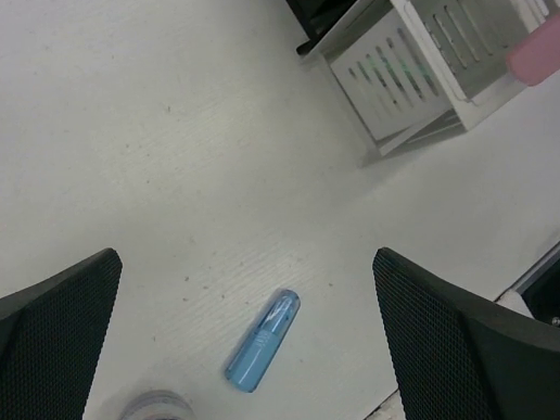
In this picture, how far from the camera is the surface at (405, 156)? Looks like 40.1 centimeters.
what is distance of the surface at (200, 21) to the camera 34.4 centimeters, roughly.
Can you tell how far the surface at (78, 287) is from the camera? The camera is 11.6 centimeters from the surface at (78, 287).
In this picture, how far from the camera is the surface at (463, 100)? The surface at (463, 100) sits about 26.1 centimeters away.
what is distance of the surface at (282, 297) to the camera 34.1 centimeters, roughly.
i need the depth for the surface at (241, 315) It's roughly 33.6 centimeters from the lens.
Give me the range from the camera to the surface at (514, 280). It's roughly 43.3 centimeters from the lens.
